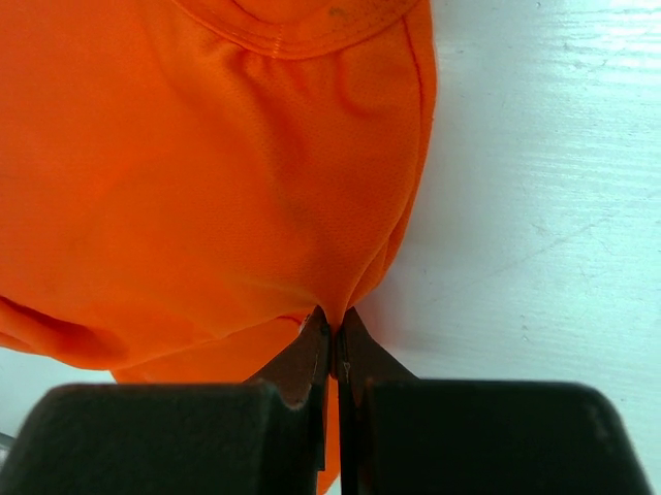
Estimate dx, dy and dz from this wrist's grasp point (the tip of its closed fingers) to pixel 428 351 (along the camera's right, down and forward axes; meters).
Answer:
(0.042, 0.020, 0.027)

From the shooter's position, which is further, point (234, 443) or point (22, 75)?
point (22, 75)

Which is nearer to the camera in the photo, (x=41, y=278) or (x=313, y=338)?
(x=313, y=338)

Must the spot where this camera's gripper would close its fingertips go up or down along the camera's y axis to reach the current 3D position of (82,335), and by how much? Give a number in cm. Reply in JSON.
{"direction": "down", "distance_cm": 2.7}

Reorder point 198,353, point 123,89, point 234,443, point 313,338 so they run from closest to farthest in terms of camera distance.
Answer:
point 234,443 < point 313,338 < point 123,89 < point 198,353

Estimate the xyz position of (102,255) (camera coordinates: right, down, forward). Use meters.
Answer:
(-0.117, 0.003, 0.202)

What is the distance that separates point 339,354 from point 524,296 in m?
0.09

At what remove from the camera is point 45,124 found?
0.18m

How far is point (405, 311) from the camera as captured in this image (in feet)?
0.56

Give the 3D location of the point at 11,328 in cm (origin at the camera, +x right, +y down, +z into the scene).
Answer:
(-20.0, 4.8, 24.8)

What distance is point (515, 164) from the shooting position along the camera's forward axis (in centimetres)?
12.8

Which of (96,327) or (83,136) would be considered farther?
(96,327)

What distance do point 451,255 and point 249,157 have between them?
8.2 centimetres

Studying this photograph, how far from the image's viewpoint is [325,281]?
15.0 centimetres

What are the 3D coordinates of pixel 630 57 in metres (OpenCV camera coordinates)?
(0.078, -0.051, 0.106)

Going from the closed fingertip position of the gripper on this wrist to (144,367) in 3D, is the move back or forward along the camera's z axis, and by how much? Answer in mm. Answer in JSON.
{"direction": "forward", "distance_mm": 82}

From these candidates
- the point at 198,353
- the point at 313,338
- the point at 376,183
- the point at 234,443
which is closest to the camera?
the point at 234,443

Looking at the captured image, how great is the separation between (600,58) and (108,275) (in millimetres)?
221

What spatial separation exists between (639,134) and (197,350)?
7.89 inches

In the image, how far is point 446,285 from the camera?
157mm

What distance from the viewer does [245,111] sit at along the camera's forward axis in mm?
139

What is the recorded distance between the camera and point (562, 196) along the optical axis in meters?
0.13

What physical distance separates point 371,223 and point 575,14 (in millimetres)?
81

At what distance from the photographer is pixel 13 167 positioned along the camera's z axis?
7.90 inches

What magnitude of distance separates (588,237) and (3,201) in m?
0.27

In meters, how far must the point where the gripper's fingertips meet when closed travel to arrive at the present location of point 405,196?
0.05

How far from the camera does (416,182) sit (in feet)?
0.44
